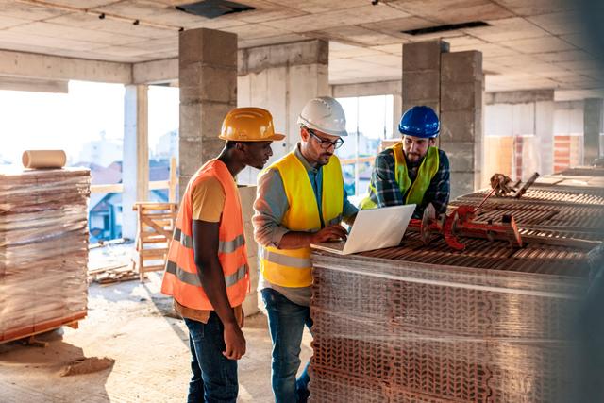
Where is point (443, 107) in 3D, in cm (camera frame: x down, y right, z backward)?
(-181, 270, -1177)

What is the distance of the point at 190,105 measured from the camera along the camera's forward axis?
945cm

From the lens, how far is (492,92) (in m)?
24.3

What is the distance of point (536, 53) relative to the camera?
533 inches

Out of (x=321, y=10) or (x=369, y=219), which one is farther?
(x=321, y=10)

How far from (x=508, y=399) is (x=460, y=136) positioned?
32.6 ft

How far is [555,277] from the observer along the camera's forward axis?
2.12 m

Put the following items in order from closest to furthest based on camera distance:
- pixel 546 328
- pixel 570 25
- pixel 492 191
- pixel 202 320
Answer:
pixel 570 25, pixel 546 328, pixel 202 320, pixel 492 191

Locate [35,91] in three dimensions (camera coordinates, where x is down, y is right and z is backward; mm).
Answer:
(-2527, -6103, -14078)

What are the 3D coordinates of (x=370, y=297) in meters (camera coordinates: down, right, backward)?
(0.40, 0.29, -2.57)

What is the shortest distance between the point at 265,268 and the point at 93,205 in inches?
758

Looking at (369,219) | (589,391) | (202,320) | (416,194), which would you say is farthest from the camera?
(416,194)

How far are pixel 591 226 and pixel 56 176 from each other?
535cm

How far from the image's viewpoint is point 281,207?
3.33m

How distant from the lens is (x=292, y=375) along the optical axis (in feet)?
11.2

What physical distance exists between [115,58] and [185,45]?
563 centimetres

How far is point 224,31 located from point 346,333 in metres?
8.05

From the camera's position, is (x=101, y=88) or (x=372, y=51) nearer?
(x=372, y=51)

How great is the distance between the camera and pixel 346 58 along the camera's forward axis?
14.6m

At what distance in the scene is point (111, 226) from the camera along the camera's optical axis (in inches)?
859

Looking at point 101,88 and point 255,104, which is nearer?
point 255,104

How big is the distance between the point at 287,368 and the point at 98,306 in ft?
19.5

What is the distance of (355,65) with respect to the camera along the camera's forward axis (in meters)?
16.2
